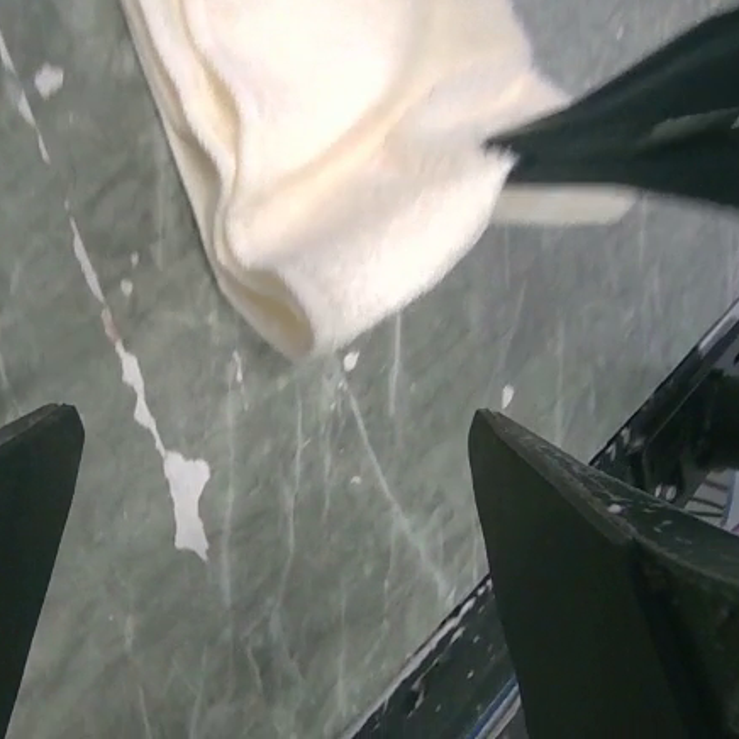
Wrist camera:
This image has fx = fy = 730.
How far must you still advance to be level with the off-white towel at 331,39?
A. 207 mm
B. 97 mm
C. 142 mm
C
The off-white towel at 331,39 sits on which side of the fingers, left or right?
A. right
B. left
A
